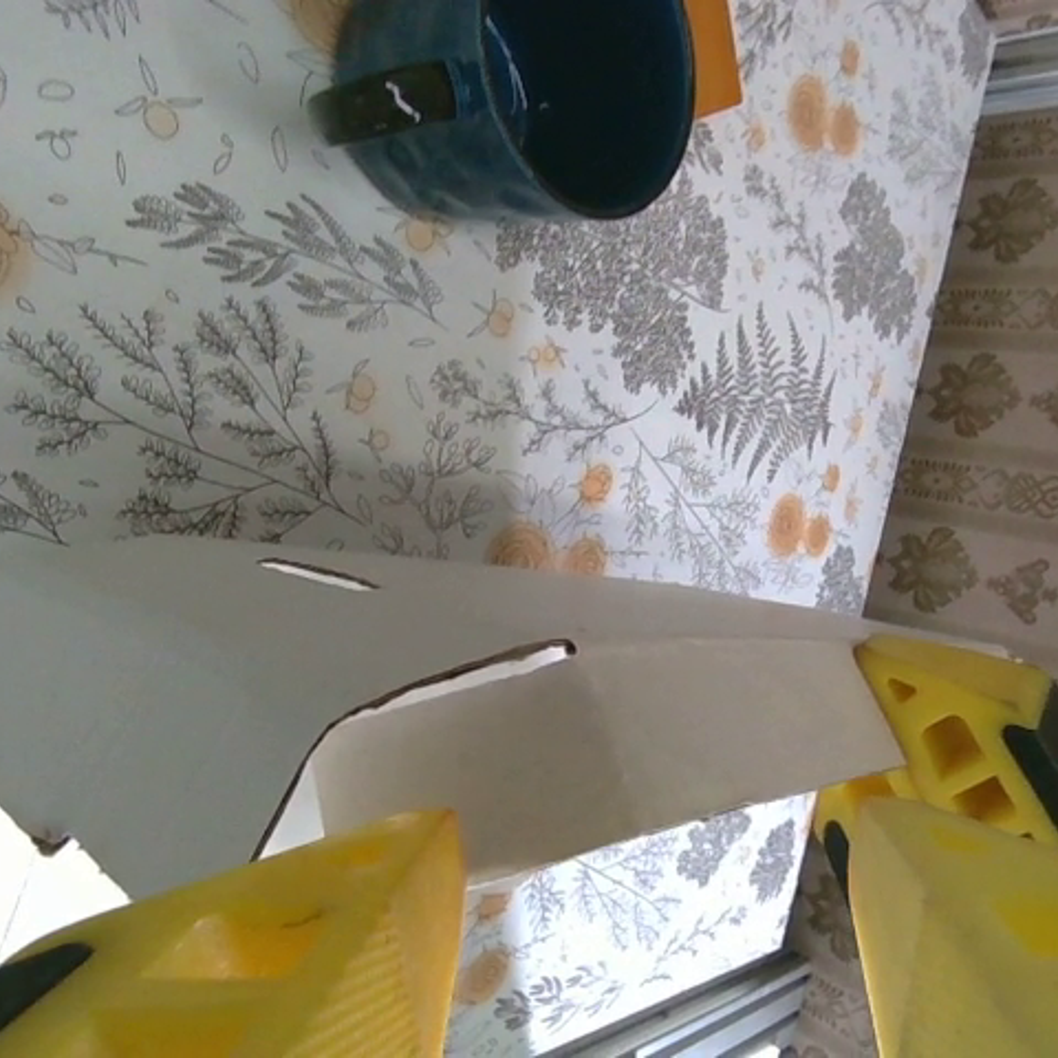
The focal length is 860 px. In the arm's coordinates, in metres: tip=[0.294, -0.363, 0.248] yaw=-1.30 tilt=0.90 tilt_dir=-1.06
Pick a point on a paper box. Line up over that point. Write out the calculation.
Paper box: at (190, 706)
Spot straight below the gripper: (566, 799)
Error right in the picture ≈ -0.021 m
Error up in the picture ≈ 0.004 m
Picture right, in the arm's axes = (cos(yaw), sin(yaw)) = (cos(-1.30), sin(-1.30)) = (0.267, -0.964)
Picture up, in the arm's axes = (-sin(yaw), cos(yaw)) = (0.964, 0.267)
Move = error right * picture right + error up * picture up = -0.021 * (0.267, -0.964) + 0.004 * (0.964, 0.267) = (-0.002, 0.021) m
Target = tip + move = (0.294, -0.363) + (-0.002, 0.021) = (0.292, -0.342) m
Length of the move = sqrt((-0.002)^2 + 0.021^2) = 0.021 m
Lined up before the move (within 0.02 m)? 0.021 >= 0.02, so no
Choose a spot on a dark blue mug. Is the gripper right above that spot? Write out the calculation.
Dark blue mug: at (474, 109)
Spot straight below the gripper: (566, 799)
Error right in the picture ≈ 0.102 m, after correcting for the viewing angle (in raw pixels, the point is left of the landing spot)
Error up in the picture ≈ 0.108 m
Picture right, in the arm's axes = (cos(yaw), sin(yaw)) = (cos(-1.30), sin(-1.30)) = (0.267, -0.964)
Picture up, in the arm's axes = (-sin(yaw), cos(yaw)) = (0.964, 0.267)
Move = error right * picture right + error up * picture up = 0.102 * (0.267, -0.964) + 0.108 * (0.964, 0.267) = (0.131, -0.069) m
Target = tip + move = (0.294, -0.363) + (0.131, -0.069) = (0.425, -0.432) m
Length of the move = sqrt(0.131^2 + (-0.069)^2) = 0.148 m
Lined up (within 0.02 m)? 0.148 >= 0.02, so no
